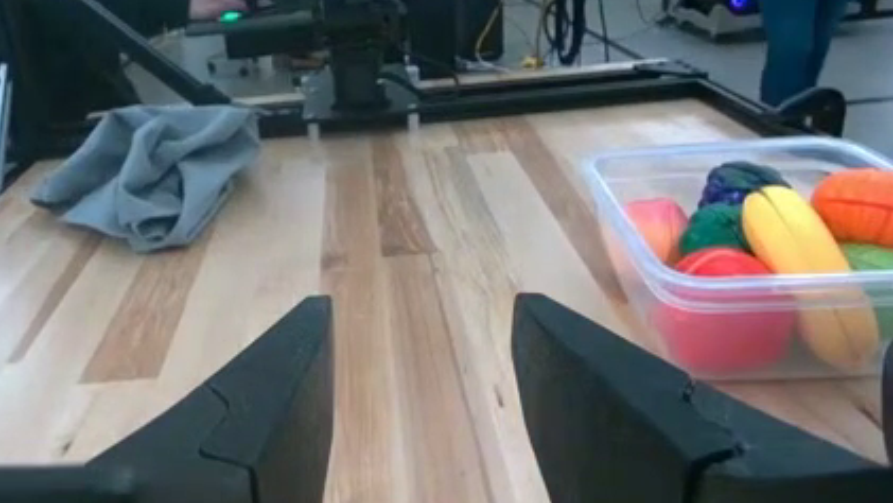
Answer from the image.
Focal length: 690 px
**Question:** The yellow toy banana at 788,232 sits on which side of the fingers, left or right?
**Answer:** right

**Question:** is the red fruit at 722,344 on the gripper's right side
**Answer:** yes

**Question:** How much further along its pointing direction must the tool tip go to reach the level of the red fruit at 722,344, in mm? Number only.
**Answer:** 177

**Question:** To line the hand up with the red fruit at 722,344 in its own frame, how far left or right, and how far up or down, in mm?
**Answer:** 158 right, then 118 down

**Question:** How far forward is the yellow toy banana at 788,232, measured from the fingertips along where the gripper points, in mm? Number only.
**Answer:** 205

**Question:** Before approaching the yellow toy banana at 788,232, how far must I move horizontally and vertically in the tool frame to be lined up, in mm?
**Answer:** 195 right, then 73 down

